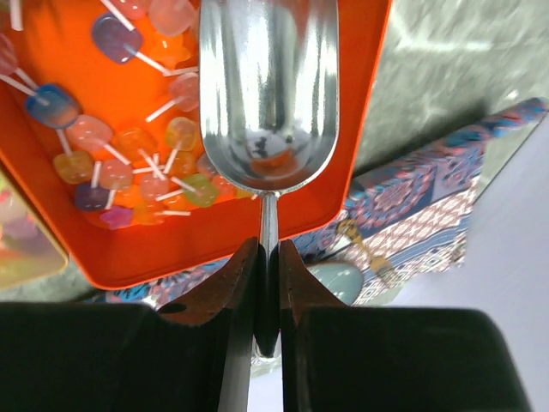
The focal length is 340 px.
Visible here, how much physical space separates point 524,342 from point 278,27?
1.809 feet

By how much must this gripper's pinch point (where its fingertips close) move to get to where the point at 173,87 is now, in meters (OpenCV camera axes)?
(-0.058, -0.088, 0.049)

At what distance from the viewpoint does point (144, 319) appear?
0.123 feet

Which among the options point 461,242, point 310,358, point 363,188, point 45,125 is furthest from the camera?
point 461,242

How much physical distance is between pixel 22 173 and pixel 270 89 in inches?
4.95

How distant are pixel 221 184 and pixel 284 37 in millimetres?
152

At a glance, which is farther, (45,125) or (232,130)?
(45,125)

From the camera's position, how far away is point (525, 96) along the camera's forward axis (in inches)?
13.99

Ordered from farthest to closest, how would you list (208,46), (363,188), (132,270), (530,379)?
(530,379) → (363,188) → (132,270) → (208,46)

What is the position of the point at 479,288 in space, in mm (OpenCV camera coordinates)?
(313, 132, 526)

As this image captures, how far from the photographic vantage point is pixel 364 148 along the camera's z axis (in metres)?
0.31

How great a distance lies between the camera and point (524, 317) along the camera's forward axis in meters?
0.47

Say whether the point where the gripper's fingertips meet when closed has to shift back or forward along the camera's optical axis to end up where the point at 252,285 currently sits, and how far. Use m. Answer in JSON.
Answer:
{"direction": "back", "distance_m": 0.043}

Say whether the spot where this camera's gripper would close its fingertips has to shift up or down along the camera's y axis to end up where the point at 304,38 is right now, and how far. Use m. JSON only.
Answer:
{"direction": "up", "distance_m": 0.077}

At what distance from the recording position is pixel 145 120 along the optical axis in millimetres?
205

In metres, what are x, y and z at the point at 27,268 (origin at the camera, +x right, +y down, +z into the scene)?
(-0.172, 0.043, 0.226)

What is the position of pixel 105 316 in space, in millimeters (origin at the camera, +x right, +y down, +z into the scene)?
(-18, 11, 34)

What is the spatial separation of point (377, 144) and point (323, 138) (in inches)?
8.03

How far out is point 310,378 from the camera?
30mm

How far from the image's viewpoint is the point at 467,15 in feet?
0.83

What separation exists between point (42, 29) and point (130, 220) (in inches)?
4.92

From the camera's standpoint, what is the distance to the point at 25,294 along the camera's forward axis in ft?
0.90

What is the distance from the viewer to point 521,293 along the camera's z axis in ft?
1.54

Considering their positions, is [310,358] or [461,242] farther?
[461,242]

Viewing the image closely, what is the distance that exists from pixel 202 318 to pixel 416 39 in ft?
0.87

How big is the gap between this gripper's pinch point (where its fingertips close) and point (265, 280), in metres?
0.03

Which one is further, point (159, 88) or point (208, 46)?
point (159, 88)
